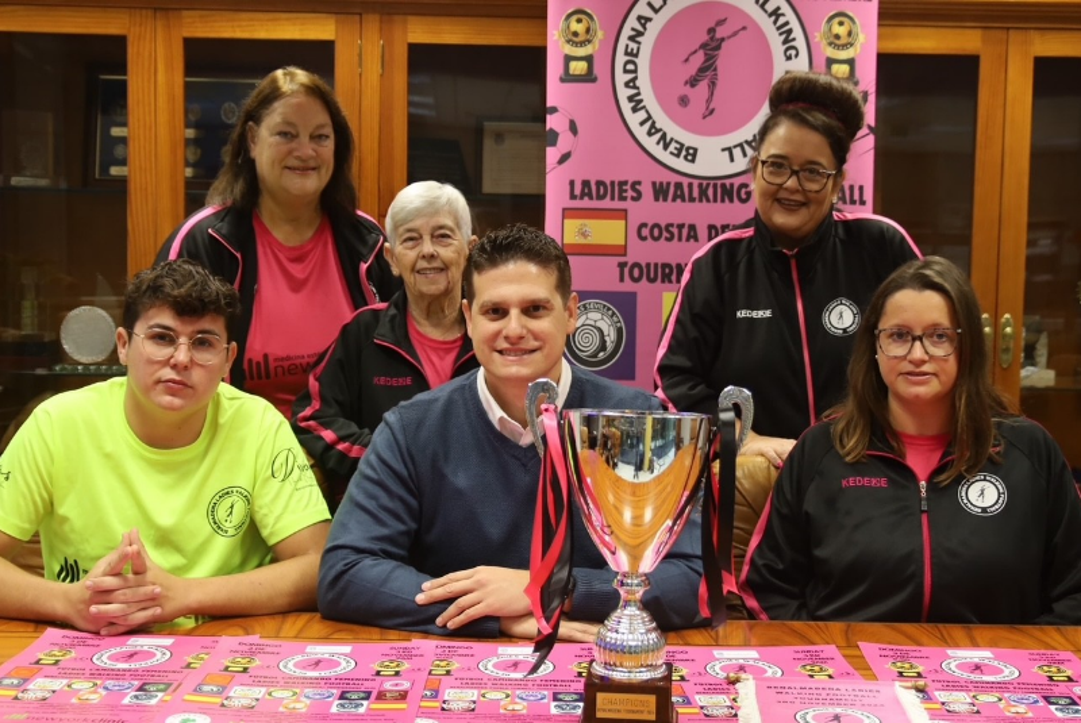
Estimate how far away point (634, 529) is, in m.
1.134
